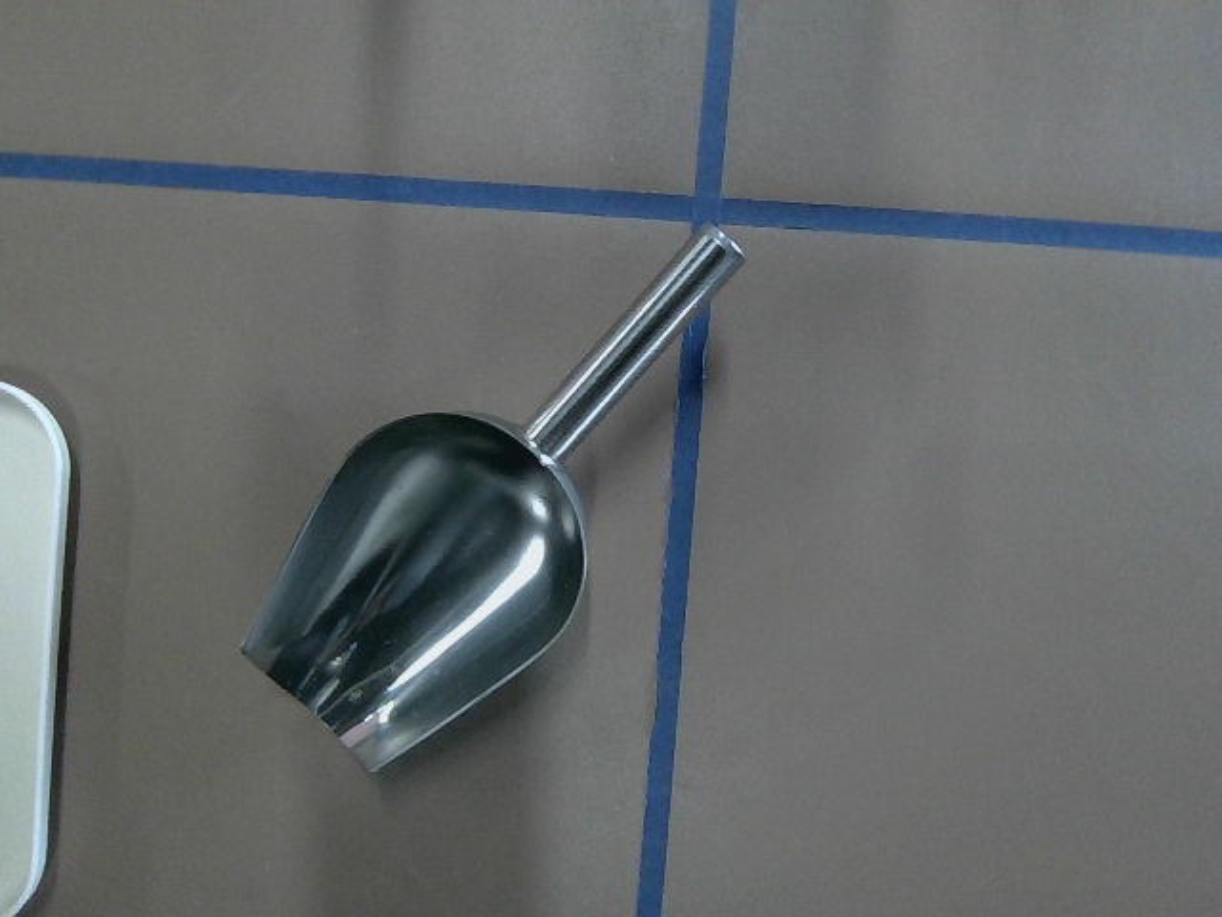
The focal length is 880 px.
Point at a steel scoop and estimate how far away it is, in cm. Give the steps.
Position in the image: (434, 572)
Opposite edges: (306, 705), (732, 241)
Apparent size = √((732 − 306)² + (705 − 241)²) = 630 px
Real size ≈ 23.4 cm
Depth = focal length × real size / apparent size = 880 × 23.4 / 630 = 32.7 cm
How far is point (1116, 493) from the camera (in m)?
0.338
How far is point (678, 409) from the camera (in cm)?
34.3
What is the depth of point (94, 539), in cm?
35.4
